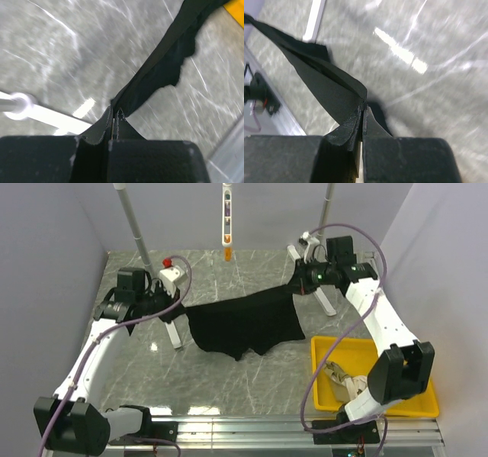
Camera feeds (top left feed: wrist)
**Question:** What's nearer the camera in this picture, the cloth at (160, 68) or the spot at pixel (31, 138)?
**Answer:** The spot at pixel (31, 138).

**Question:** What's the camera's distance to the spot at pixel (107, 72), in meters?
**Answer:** About 0.358 m.

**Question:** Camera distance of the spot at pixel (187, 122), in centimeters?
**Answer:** About 36.4 cm.

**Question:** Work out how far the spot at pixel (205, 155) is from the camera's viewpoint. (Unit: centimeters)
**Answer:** About 36.0 cm.

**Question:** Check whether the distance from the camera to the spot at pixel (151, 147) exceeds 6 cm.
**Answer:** No.

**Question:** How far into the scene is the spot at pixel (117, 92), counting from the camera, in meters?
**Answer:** About 0.355 m.

